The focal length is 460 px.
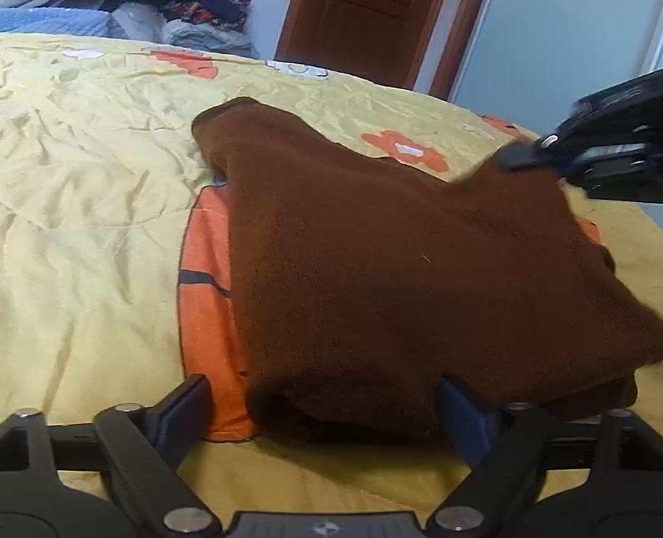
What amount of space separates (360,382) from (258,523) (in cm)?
7.7

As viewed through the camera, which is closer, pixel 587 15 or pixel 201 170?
pixel 201 170

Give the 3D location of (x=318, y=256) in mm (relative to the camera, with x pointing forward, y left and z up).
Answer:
(168, 5, 5)

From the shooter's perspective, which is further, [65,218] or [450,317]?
[65,218]

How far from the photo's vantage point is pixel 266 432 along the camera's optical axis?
0.447 feet

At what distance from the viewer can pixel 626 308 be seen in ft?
0.54

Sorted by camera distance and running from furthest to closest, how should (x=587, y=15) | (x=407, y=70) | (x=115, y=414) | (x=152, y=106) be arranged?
(x=407, y=70)
(x=587, y=15)
(x=152, y=106)
(x=115, y=414)

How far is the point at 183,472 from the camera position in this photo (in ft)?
0.40

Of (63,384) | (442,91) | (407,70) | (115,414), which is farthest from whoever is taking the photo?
(407,70)

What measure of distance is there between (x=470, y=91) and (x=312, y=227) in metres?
1.42

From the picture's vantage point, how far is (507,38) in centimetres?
122.5

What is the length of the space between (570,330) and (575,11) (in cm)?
121.8

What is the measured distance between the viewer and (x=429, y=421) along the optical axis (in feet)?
0.43

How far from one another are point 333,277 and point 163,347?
67 millimetres

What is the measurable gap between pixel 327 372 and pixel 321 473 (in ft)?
0.11

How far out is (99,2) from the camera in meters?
1.40

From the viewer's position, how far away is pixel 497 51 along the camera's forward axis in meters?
1.26

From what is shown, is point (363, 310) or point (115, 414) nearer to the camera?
point (115, 414)

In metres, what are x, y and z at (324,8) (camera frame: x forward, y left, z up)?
(2.095, 0.033, 1.329)

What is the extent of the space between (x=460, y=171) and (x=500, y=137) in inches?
10.85

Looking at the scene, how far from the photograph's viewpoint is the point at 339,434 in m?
0.14

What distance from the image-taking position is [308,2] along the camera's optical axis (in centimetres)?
205.1

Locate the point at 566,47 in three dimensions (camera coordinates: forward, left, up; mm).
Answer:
(1014, -627, 592)
